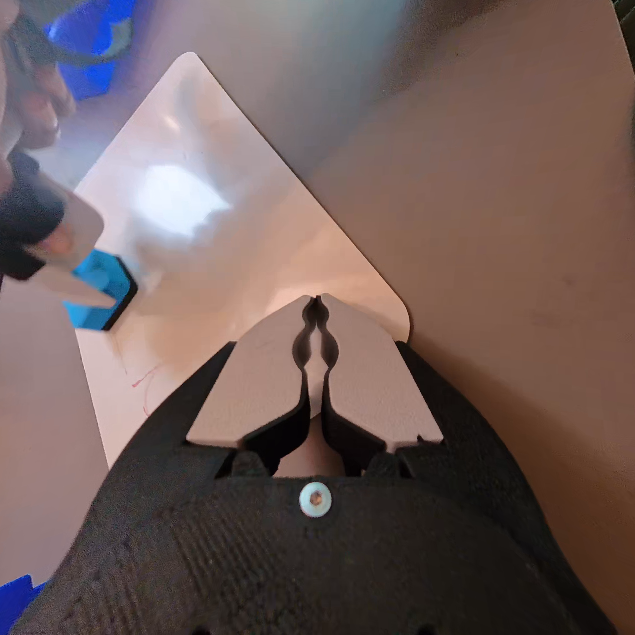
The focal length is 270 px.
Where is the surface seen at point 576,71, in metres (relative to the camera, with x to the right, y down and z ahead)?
(0.115, -0.109, 0.118)

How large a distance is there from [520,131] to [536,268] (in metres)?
0.066

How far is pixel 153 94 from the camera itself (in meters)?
0.247

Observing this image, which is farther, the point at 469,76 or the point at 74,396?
the point at 74,396

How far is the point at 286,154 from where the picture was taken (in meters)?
0.175

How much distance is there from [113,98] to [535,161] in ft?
1.247

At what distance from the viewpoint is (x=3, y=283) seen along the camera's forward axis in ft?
1.019

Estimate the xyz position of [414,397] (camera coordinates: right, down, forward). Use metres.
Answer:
(0.027, 0.022, 0.075)

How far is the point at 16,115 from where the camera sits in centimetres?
13.1

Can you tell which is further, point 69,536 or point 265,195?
point 69,536

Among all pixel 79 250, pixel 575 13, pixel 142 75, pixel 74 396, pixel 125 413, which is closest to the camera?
pixel 575 13

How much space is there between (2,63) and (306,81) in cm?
15.2

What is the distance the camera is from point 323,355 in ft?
0.358

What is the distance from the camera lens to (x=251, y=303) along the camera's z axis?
0.548ft

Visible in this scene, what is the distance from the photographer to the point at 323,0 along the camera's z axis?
0.601 ft

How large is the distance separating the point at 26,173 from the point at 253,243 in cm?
11.5

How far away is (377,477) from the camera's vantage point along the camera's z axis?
56 mm

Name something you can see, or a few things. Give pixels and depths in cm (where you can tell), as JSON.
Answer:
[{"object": "whiteboard", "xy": [240, 240], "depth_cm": 17.9}, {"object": "blue bin", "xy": [89, 48]}, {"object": "eraser", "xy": [115, 278], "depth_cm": 19.9}]
